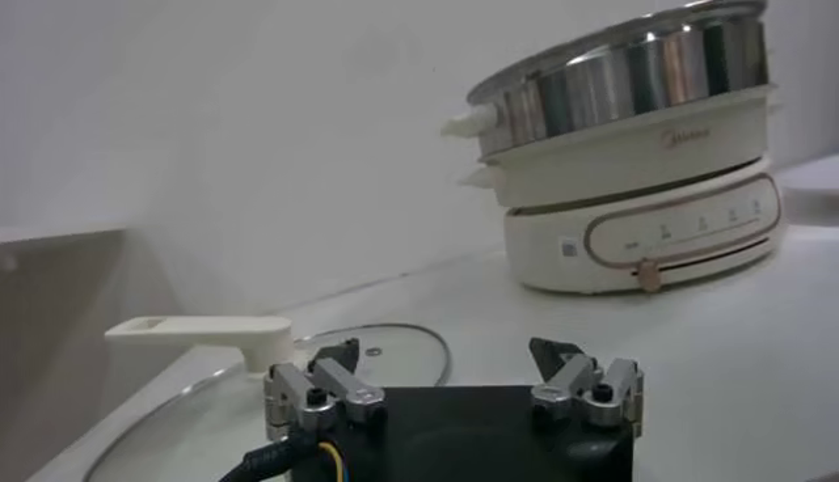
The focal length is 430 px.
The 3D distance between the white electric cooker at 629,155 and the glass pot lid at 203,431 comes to 413 millimetres.
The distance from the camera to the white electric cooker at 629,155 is 352 millimetres.
